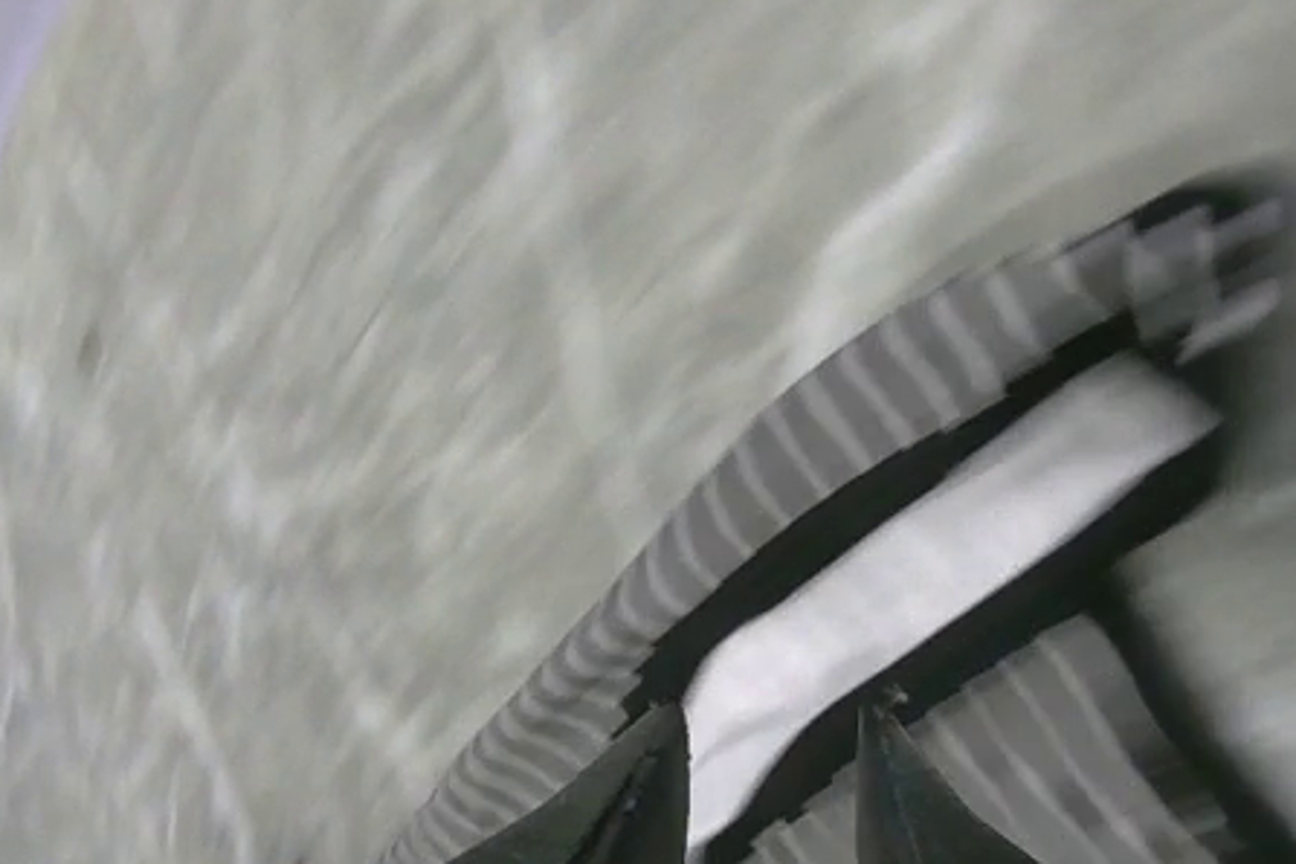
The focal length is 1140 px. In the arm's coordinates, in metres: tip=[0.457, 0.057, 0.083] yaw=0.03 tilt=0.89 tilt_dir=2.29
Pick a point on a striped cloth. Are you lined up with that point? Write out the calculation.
Striped cloth: pixel (917, 529)
Where the gripper would land, going straight down: (1009, 636)
Offset right in the image ~ -0.014 m
Offset up in the image ~ 0.018 m
Image right, in the arm's axes = (cos(yaw), sin(yaw)) = (cos(0.03), sin(0.03)) = (1.000, 0.030)
Image up, in the arm's axes = (-sin(yaw), cos(yaw)) = (-0.030, 1.000)
Move = offset right * image right + offset up * image up = -0.014 * (1.000, 0.030) + 0.018 * (-0.030, 1.000) = (-0.015, 0.018) m
New position = tip + move = (0.457, 0.057) + (-0.015, 0.018) = (0.442, 0.075) m
Distance to move = sqrt((-0.015)**2 + 0.018**2) = 0.023 m
Lined up (within 0.02 m)? 0.023 >= 0.02, so no
